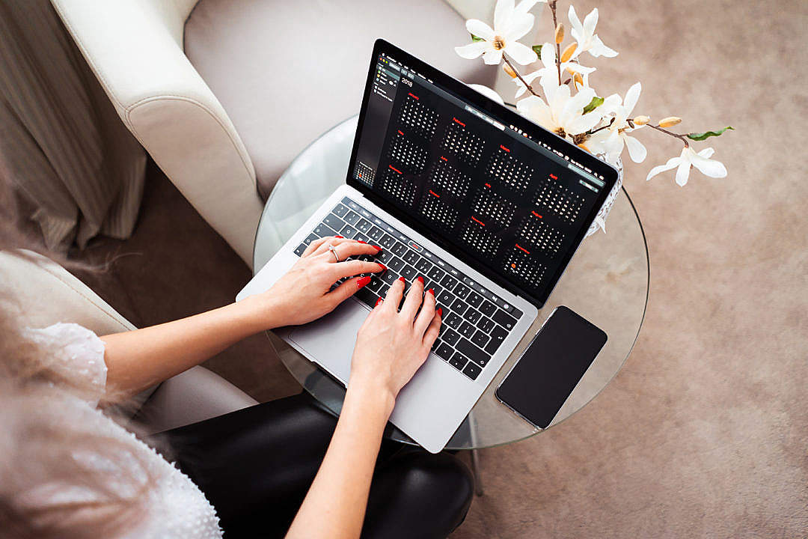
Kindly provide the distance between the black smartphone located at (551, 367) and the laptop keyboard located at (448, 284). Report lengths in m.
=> approx. 0.162 m
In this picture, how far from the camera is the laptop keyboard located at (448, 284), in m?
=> approx. 0.983 m
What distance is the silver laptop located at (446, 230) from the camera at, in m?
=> approx. 0.988 m
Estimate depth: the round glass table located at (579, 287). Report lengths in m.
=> approx. 1.061 m
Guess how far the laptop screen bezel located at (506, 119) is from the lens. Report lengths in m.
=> approx. 0.851 m
